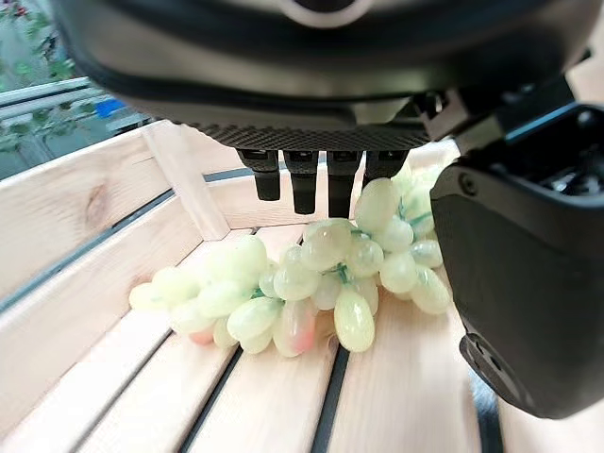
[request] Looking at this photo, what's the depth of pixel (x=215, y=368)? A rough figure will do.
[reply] Along the camera's viewing axis, pixel (x=215, y=368) is 18 cm out.
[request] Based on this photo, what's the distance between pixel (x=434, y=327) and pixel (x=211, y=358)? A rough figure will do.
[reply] The Euclidean distance from pixel (x=434, y=327) to pixel (x=211, y=358) measures 14 cm.
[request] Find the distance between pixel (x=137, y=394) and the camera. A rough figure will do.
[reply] The range from the camera to pixel (x=137, y=394) is 18 cm.
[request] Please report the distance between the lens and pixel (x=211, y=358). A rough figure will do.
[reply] The distance between the lens and pixel (x=211, y=358) is 19 cm.
